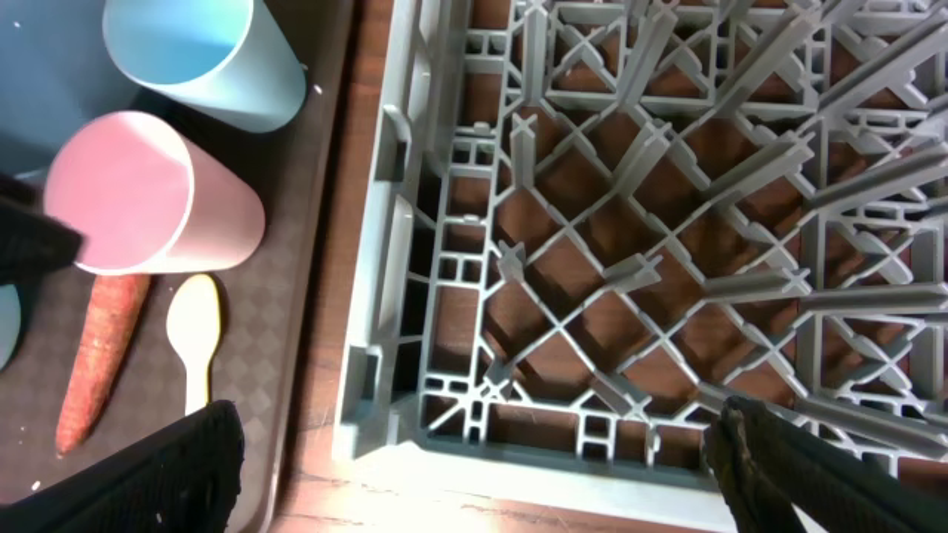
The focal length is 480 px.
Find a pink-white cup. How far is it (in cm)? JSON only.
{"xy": [163, 209], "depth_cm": 25.4}
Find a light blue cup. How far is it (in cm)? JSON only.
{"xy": [202, 51], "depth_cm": 27.0}
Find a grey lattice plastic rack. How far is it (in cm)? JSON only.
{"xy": [874, 197], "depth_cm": 22.5}
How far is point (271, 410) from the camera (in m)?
0.285
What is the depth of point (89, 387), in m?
0.282
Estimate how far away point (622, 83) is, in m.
0.259
